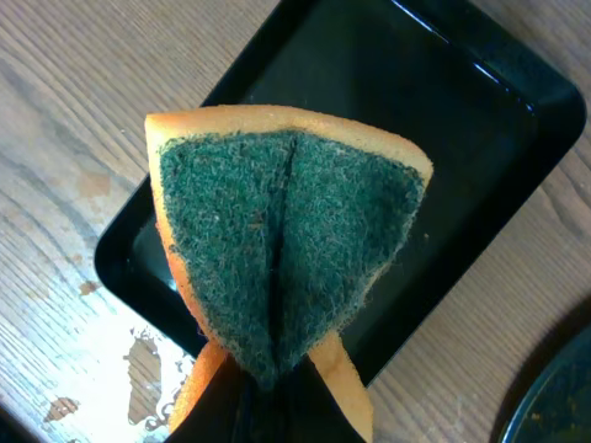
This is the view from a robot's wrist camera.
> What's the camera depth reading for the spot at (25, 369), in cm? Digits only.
28.3
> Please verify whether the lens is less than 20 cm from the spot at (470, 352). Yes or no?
no
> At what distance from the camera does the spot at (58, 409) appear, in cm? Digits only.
28.5
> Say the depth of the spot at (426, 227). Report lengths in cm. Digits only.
27.9
